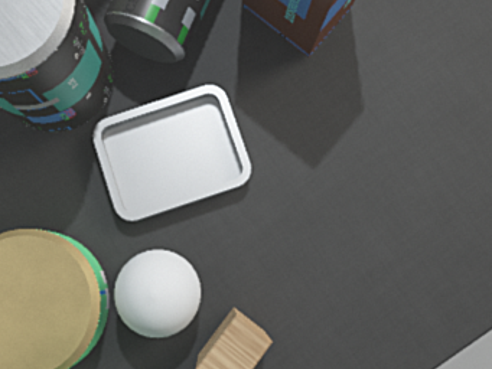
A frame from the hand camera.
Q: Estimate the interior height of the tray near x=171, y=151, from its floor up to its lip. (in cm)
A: 0.9
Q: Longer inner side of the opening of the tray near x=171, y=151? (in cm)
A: 7.6
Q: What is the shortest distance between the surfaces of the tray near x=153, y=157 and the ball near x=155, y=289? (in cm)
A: 2.2
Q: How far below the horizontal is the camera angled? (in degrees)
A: 81
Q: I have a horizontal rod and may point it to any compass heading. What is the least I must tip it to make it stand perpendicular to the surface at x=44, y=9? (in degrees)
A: 90
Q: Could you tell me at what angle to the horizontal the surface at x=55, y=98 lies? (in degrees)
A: 90
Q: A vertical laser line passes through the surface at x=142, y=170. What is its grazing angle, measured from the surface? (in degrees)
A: 90
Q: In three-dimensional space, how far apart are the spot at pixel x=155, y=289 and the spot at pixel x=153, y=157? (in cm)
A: 9.0
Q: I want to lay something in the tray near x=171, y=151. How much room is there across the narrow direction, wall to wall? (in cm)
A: 5.6
